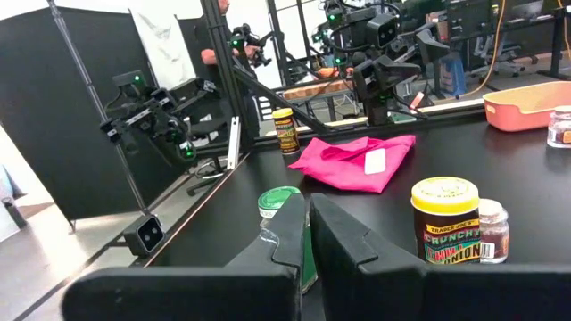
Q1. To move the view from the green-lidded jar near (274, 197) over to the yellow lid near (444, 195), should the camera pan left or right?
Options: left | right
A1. right

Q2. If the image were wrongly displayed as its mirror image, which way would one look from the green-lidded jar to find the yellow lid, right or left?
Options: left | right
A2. left

